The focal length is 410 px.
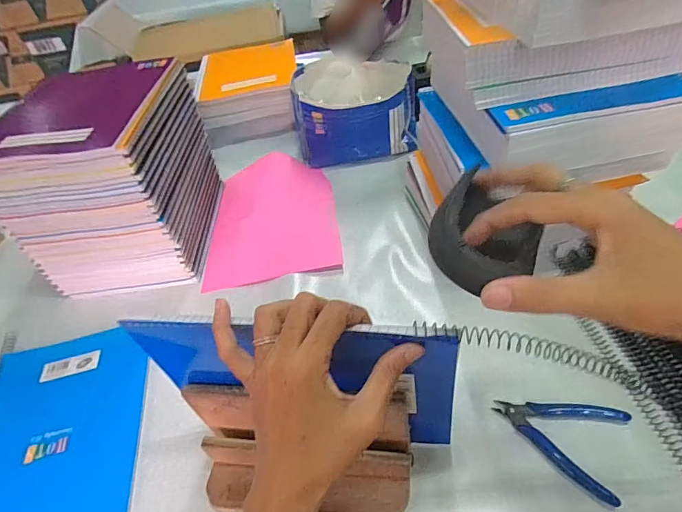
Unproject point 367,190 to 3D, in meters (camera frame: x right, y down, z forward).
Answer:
(0.046, -0.113, 0.709)

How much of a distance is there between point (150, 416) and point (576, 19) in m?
0.579

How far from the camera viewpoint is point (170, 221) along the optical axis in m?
0.556

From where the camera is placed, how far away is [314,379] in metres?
0.256

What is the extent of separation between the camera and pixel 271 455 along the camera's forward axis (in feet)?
0.850

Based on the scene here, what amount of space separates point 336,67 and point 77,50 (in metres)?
1.260

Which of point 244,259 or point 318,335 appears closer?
point 318,335

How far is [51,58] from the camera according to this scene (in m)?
1.953

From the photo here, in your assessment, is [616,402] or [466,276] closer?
[466,276]

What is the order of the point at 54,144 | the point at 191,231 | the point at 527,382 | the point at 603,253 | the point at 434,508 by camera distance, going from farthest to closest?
the point at 191,231 > the point at 54,144 > the point at 527,382 > the point at 434,508 > the point at 603,253

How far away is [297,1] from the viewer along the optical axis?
1131mm

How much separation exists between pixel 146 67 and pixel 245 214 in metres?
0.251

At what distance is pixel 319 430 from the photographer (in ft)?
0.827

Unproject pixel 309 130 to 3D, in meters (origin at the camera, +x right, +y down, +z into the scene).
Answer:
(-0.053, -0.212, 0.701)

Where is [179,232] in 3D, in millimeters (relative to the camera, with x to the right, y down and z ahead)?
(-221, -32, 577)

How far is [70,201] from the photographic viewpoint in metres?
0.522

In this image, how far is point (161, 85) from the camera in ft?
1.816

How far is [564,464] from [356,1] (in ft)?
3.430

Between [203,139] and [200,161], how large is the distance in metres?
0.039

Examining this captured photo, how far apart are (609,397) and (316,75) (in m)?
0.684

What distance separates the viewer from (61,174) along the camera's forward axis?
0.502m

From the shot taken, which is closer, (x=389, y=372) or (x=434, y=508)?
(x=389, y=372)

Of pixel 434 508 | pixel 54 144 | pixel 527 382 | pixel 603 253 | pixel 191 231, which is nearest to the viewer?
pixel 603 253
